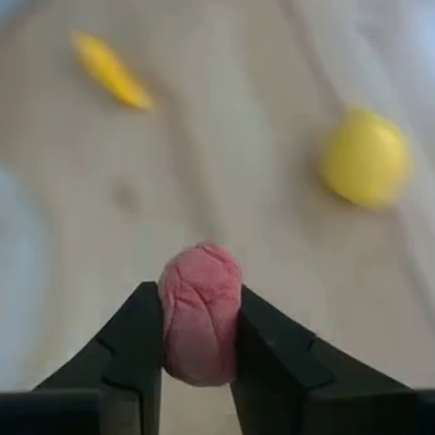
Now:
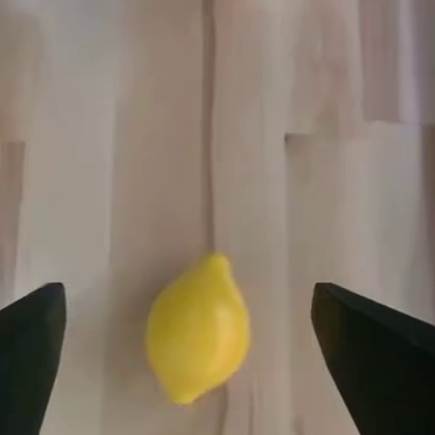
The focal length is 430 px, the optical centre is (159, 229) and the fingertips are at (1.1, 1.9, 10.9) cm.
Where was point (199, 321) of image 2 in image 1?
[365, 138]
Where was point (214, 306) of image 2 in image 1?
[375, 128]
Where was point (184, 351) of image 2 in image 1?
[362, 156]
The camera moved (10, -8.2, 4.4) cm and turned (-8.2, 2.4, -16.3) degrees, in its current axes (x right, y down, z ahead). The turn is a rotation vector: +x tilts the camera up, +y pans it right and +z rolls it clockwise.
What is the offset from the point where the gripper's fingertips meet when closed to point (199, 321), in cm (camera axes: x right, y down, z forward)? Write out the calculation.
In image 1: (365, 138)
Lens distortion: small
With the camera's turn undone = (365, 138) rotated by (8.2, -2.4, 16.3) degrees = (375, 136)
Disparity in y = 136 - 321 = -185 px
Pixels from centre = 136 - 229 = -93 px
Depth = (focal length * move down - pixels from centre * move ahead) / disparity = (430 * (-8.2) - (-93) * 4.4) / (-185) = (-3526 - (-409.2)) / (-185) = -3116.8 / (-185) = 16.8 cm
Right of the camera = (x - centre x) * depth / focal length = (199 - 159) * 16.8 / 430 = 1.6 cm
Down from the camera = (y - centre y) * depth / focal length = (321 - 229) * 16.8 / 430 = 3.6 cm
Offset = (right, down, depth) - fingertips = (1.6, 3.6, 16.8) - (1.1, 1.9, 10.9) = (0.5, 1.7, 5.9) cm
If I closed now, would that point be between the fingertips? no
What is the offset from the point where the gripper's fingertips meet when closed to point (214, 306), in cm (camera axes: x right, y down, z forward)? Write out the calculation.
In image 1: (375, 128)
Lens distortion: small
With the camera's turn undone = (375, 128) rotated by (8.2, -2.4, 16.3) degrees = (388, 129)
Disparity in y = 129 - 306 = -177 px
Pixels from centre = 129 - 229 = -100 px
Depth = (focal length * move down - pixels from centre * move ahead) / disparity = (430 * (-8.2) - (-100) * 4.4) / (-177) = (-3526 - (-440)) / (-177) = -3086 / (-177) = 17.4 cm
Right of the camera = (x - centre x) * depth / focal length = (214 - 159) * 17.4 / 430 = 2.2 cm
Down from the camera = (y - centre y) * depth / focal length = (306 - 229) * 17.4 / 430 = 3.1 cm
Offset = (right, down, depth) - fingertips = (2.2, 3.1, 17.4) - (1.1, 1.9, 10.9) = (1.1, 1.2, 6.5) cm
If I closed now, would that point be between the fingertips? no
